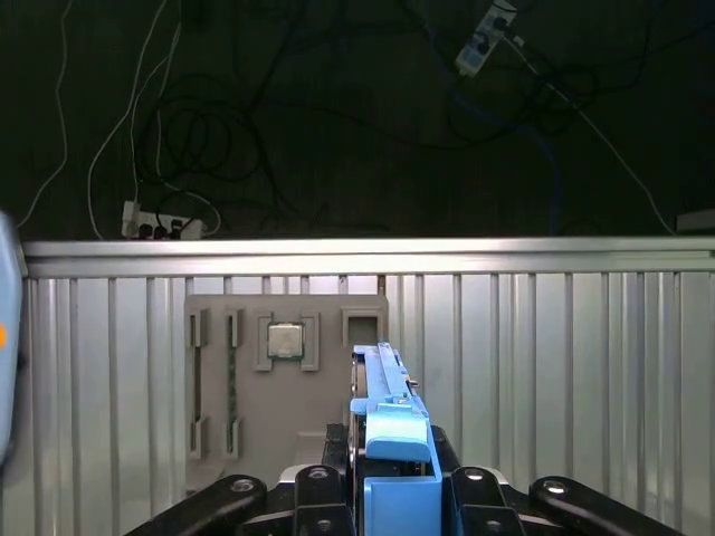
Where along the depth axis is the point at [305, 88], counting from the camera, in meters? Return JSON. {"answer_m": 1.3}
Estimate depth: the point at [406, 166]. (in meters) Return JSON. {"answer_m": 1.3}
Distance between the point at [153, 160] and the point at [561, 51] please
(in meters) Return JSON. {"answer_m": 1.3}
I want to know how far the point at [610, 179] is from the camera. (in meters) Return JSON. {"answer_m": 1.3}
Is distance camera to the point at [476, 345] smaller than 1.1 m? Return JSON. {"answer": true}
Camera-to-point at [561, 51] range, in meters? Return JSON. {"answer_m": 1.3}
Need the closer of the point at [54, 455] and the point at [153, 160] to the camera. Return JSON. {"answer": "point at [54, 455]"}
